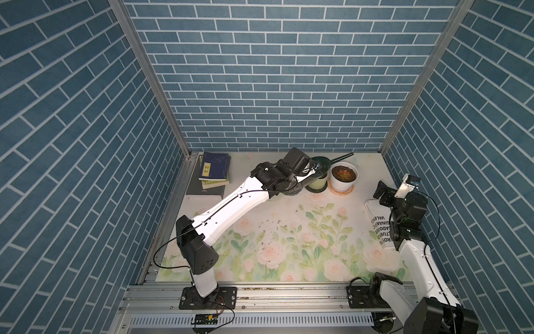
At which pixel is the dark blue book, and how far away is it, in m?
(210, 160), 1.087 m
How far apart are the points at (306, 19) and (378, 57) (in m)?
0.35
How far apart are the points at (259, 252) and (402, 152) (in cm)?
88.9
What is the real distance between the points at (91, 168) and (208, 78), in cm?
56.6
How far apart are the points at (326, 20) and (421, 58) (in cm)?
44.8
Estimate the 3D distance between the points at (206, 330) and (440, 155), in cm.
109.7
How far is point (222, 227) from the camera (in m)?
0.46
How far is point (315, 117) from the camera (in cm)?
108.2
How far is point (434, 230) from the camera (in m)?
0.87
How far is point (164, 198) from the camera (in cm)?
102.8
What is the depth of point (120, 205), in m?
0.73
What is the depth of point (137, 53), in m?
0.81
